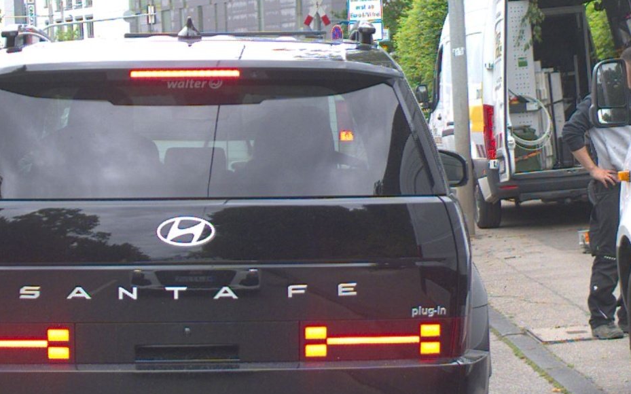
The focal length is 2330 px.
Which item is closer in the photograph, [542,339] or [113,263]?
[113,263]

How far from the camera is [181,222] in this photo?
675 centimetres

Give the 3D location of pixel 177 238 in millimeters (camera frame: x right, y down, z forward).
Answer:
(-387, 114, 6521)

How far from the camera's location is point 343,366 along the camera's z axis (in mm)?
6676

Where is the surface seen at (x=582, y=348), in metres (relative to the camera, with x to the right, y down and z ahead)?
(1.59, 0.89, 13.95)

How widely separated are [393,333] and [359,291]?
0.15 metres

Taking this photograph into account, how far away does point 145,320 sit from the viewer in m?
6.69

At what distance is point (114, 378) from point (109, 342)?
10cm

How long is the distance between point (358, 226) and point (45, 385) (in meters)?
1.00

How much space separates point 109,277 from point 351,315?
714 mm

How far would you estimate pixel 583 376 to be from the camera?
12537 mm

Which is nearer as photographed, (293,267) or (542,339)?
(293,267)

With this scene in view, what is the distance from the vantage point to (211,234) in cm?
661

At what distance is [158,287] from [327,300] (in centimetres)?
49

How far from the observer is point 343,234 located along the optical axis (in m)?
6.66

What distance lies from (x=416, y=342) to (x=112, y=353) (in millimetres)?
881

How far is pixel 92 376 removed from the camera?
6663 mm

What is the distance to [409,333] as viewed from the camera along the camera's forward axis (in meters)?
6.73

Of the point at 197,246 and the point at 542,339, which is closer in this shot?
the point at 197,246

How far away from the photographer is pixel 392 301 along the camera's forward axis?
21.9 feet

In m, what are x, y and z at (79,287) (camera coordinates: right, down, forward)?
(-0.68, 0.26, 6.67)
